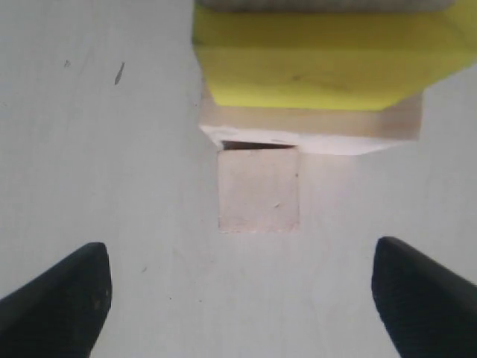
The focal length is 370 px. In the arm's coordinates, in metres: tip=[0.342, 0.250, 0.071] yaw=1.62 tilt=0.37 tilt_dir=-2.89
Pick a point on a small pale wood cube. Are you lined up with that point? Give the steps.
Small pale wood cube: at (257, 178)
Going straight down, the gripper lands at: (247, 234)
Error right in the image ≈ 0.004 m
Error up in the image ≈ 0.027 m
Image right, in the arm's axes = (cos(yaw), sin(yaw)) = (cos(1.62), sin(1.62)) = (-0.049, 0.999)
Image up, in the arm's axes = (-sin(yaw), cos(yaw)) = (-0.999, -0.049)
Move = error right × image right + error up × image up = 0.004 × (-0.049, 0.999) + 0.027 × (-0.999, -0.049) = (-0.027, 0.003) m
Goal = tip + move = (0.342, 0.250) + (-0.027, 0.003) = (0.315, 0.253) m
Distance to move = √((-0.027)² + 0.003²) = 0.027 m
Lined up (within 0.02 m)? 0.027 ≥ 0.02, so no
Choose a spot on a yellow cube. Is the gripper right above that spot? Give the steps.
Yellow cube: at (325, 61)
Going straight down, the gripper lands at: (247, 234)
Error right in the image ≈ 0.019 m
Error up in the image ≈ 0.056 m
Image right, in the arm's axes = (cos(yaw), sin(yaw)) = (cos(1.62), sin(1.62)) = (-0.049, 0.999)
Image up, in the arm's axes = (-sin(yaw), cos(yaw)) = (-0.999, -0.049)
Move = error right × image right + error up × image up = 0.019 × (-0.049, 0.999) + 0.056 × (-0.999, -0.049) = (-0.057, 0.016) m
Goal = tip + move = (0.342, 0.250) + (-0.057, 0.016) = (0.285, 0.266) m
Distance to move = √((-0.057)² + 0.016²) = 0.059 m
Lined up (within 0.02 m)? 0.059 ≥ 0.02, so no
